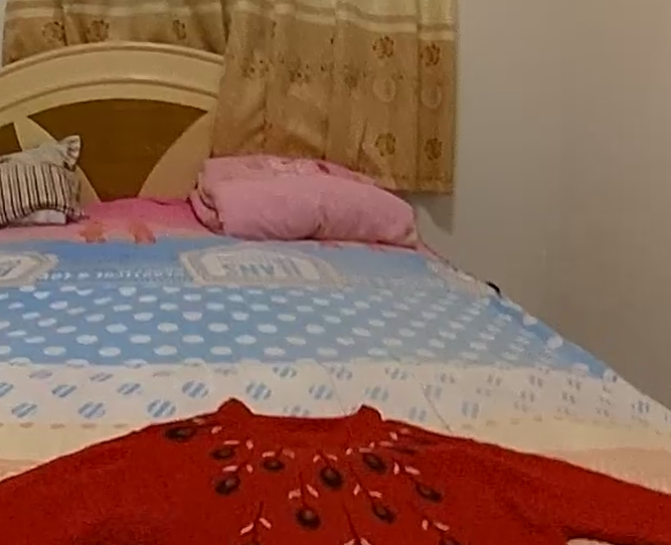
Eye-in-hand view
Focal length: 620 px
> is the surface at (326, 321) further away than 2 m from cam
Nope.
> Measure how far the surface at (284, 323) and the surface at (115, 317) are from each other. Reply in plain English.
Roughly 0.258 m.
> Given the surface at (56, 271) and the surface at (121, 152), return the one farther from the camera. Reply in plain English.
The surface at (121, 152) lies farther out.
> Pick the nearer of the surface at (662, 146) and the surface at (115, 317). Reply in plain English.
The surface at (115, 317) is in front.
